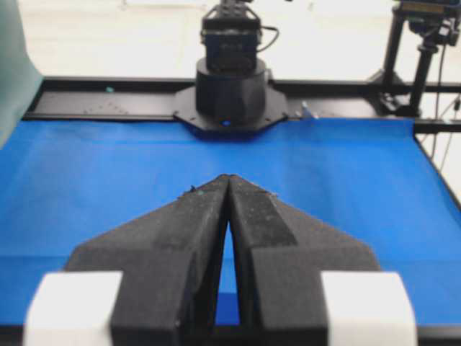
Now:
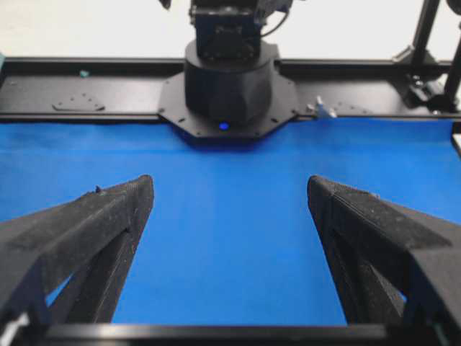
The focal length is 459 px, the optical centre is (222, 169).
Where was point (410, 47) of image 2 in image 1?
[381, 70]
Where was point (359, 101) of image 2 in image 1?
[338, 110]
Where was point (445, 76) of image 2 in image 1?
[410, 93]
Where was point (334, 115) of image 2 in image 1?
[317, 117]
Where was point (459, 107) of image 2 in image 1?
[422, 117]
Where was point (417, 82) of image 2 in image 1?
[388, 98]
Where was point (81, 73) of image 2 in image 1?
[107, 89]
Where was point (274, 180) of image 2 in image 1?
[268, 162]
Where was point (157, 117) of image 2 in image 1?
[172, 117]
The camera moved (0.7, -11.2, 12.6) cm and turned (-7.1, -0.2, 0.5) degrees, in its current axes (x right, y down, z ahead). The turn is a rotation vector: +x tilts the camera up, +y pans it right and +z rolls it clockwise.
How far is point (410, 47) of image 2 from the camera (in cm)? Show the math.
Match in image 1: (381, 70)
Lens distortion: small
With the camera's turn undone = (381, 70) rotated by (7.1, 0.2, -0.5) degrees = (387, 7)
Shift in y = 7 - 47 = -40 px
Pixels from centre = 7 - 169 = -162 px
Depth = (focal length · move down - pixels from centre · move ahead) / shift = (459 · (-11.2) - (-162) · 12.6) / (-40) = (-5140.8 - (-2041.2)) / (-40) = -3099.6 / (-40) = 77.5 cm
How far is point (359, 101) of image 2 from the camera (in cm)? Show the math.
Match in image 1: (338, 110)
Lens distortion: small
With the camera's turn undone = (338, 110) rotated by (7.1, 0.2, -0.5) degrees = (342, 50)
Shift in y = 50 - 101 = -51 px
Pixels from centre = 50 - 169 = -119 px
Depth = (focal length · move down - pixels from centre · move ahead) / shift = (459 · (-11.2) - (-119) · 12.6) / (-51) = (-5140.8 - (-1499.4)) / (-51) = -3641.4 / (-51) = 71.4 cm
